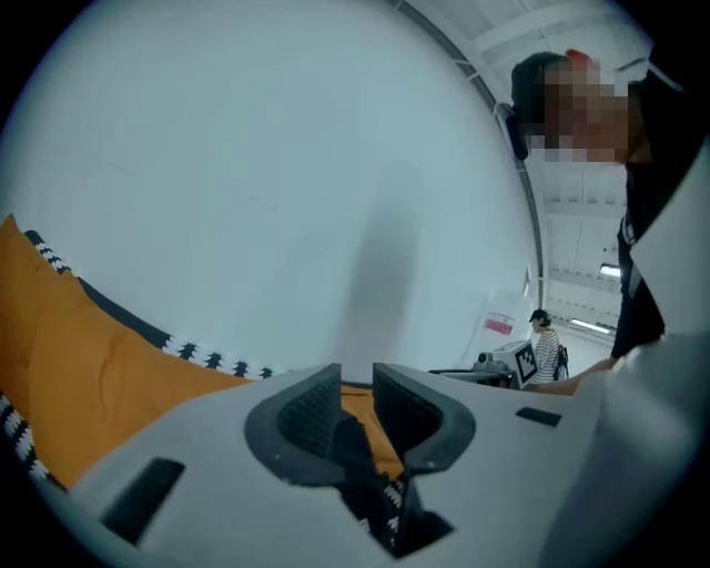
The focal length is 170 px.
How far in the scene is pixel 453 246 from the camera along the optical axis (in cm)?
64.7

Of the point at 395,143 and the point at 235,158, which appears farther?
the point at 395,143

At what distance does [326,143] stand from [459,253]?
2.197ft

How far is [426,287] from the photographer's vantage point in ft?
1.965

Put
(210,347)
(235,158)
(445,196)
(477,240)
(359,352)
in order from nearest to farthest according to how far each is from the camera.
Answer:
(235,158), (210,347), (359,352), (445,196), (477,240)

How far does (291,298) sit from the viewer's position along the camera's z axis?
38.4 cm

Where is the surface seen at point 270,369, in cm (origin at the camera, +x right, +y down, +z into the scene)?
(-21.4, 22.1, 37.7)

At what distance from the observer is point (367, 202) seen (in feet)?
1.421

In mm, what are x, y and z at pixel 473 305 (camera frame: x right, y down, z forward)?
(652, 120, 806)

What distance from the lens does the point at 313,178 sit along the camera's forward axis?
355 mm

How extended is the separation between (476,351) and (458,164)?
0.987 metres

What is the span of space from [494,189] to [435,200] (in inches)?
27.91

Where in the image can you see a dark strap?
(362,473)

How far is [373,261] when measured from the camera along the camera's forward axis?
473 millimetres

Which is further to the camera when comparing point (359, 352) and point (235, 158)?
point (359, 352)

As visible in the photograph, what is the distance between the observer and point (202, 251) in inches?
10.87

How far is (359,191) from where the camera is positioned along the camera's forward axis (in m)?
0.417

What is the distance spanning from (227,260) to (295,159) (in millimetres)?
274
